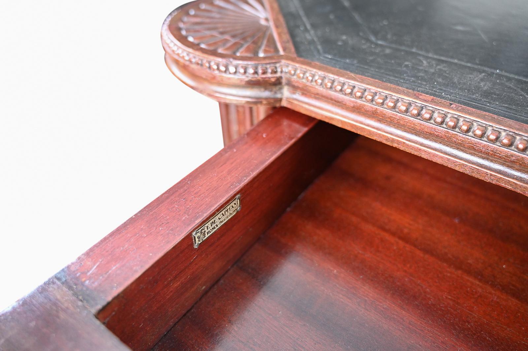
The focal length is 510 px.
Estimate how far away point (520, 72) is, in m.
0.388
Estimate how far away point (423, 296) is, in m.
0.380
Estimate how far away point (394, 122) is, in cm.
35.8
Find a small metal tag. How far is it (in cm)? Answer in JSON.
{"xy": [216, 221], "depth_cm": 34.5}
